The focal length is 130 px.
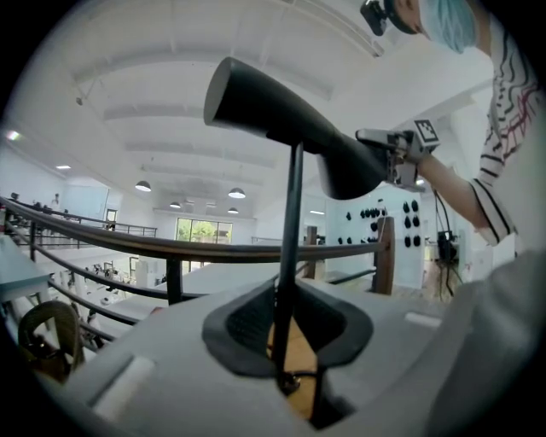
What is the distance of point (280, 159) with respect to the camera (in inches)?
171.84

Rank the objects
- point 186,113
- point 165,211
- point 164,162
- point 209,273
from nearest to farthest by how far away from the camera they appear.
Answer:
1. point 209,273
2. point 186,113
3. point 164,162
4. point 165,211

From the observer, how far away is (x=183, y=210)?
5586mm

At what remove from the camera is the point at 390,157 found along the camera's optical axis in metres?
0.205

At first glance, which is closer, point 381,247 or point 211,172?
point 381,247

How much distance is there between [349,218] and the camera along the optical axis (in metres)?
3.997

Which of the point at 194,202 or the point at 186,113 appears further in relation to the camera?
the point at 194,202

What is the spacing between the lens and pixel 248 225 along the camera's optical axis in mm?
6518

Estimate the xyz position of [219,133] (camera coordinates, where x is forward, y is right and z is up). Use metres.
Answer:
(3.080, -1.653, 2.325)

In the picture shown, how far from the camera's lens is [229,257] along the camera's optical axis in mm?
489

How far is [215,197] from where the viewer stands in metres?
6.171

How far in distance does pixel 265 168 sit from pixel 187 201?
4.312 meters

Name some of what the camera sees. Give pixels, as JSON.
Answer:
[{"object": "thin upright stem", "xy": [293, 222]}]

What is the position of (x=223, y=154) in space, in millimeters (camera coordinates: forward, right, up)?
(3910, -1836, 2094)

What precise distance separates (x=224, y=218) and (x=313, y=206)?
4.355m

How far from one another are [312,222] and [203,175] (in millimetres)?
4727

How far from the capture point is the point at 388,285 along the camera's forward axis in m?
1.043

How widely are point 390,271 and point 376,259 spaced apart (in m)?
0.319
